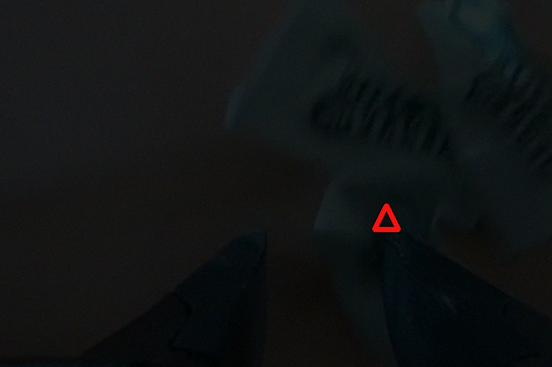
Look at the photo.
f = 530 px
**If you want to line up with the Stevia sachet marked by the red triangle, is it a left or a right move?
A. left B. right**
B. right

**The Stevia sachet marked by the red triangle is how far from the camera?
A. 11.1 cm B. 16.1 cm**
A. 11.1 cm

